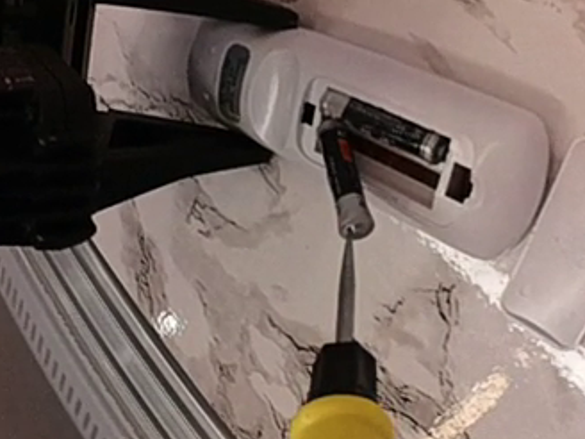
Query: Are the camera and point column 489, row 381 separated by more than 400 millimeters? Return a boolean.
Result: False
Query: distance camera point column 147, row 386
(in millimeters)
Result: 313 millimeters
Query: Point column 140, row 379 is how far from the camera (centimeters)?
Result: 31.7 centimeters
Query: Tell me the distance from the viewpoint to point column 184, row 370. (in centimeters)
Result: 28.9 centimeters
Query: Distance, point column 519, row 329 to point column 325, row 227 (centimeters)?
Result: 7.8 centimeters
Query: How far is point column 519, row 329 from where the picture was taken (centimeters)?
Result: 17.6 centimeters
